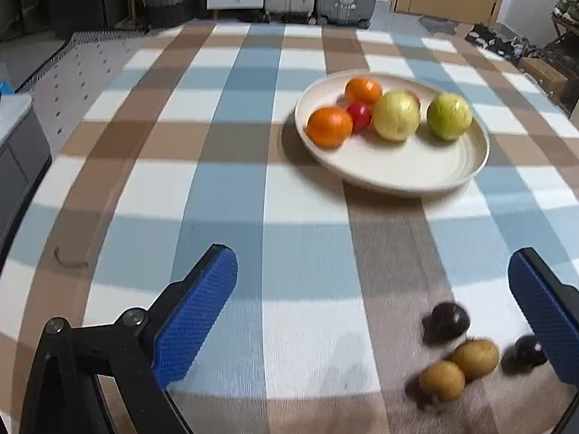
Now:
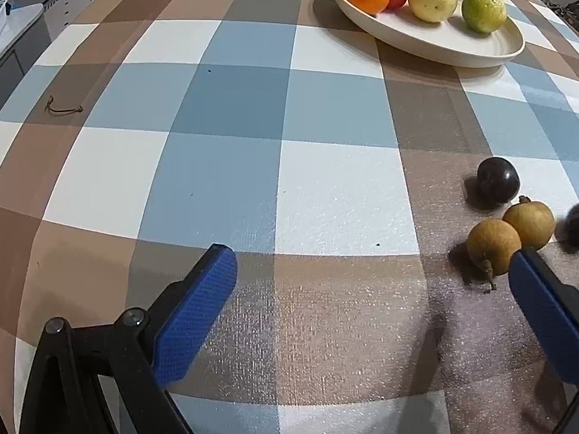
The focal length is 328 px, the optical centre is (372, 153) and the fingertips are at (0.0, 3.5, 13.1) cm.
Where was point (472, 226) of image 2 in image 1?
[424, 366]
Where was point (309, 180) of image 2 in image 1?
[288, 336]
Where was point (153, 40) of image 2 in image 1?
[138, 188]
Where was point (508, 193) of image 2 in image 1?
[458, 332]
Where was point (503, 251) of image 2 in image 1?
[445, 390]
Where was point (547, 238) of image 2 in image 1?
[491, 369]
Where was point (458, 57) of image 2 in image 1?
[420, 190]
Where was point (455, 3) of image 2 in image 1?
[419, 115]
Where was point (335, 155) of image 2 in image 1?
[308, 312]
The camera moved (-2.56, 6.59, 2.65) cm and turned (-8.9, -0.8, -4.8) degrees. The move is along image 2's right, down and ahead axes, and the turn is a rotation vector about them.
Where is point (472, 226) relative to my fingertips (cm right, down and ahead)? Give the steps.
Same point in image 1: (424, 366)
Lens distortion: too large to triangulate
Estimated depth ≈ 16.4 cm
Right of the camera ≈ 5.3 cm
Down from the camera ≈ 3.9 cm
Offset = (right, down, depth) − fingertips = (5.3, 3.9, 16.4) − (0.0, 3.5, 13.1) = (5.3, 0.4, 3.3) cm
Between the fingers? no
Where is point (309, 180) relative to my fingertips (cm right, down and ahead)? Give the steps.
Same point in image 1: (288, 336)
Lens distortion: too large to triangulate
Estimated depth ≈ 16.0 cm
Right of the camera = (x − centre x) × depth ÷ focal length = (309 − 372) × 16.0 ÷ 328 = -3.1 cm
Down from the camera = (y − centre y) × depth ÷ focal length = (180 − 153) × 16.0 ÷ 328 = 1.3 cm
Offset = (right, down, depth) − fingertips = (-3.1, 1.3, 16.0) − (0.0, 3.5, 13.1) = (-3.1, -2.2, 2.9) cm
Between the fingers? no
